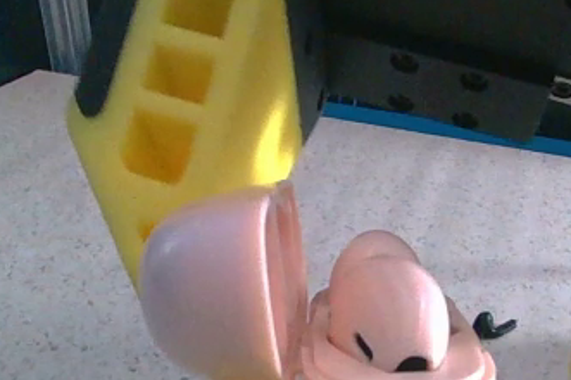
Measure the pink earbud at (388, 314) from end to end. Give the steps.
Real span ≈ 1.2 cm
Endpoints: (330, 314), (447, 314)
Span in pixels = 447 - 330 = 117 px
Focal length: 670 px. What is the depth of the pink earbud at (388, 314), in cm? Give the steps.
Distance from the camera = focal length · real span / span in pixels = 670 · 1.2 / 117 = 6.9 cm
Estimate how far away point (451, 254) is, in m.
0.507
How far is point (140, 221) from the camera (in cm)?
10.0
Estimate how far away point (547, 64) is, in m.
0.140
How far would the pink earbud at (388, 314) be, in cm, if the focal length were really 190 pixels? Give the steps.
Distance from the camera = focal length · real span / span in pixels = 190 · 1.2 / 117 = 1.9 cm
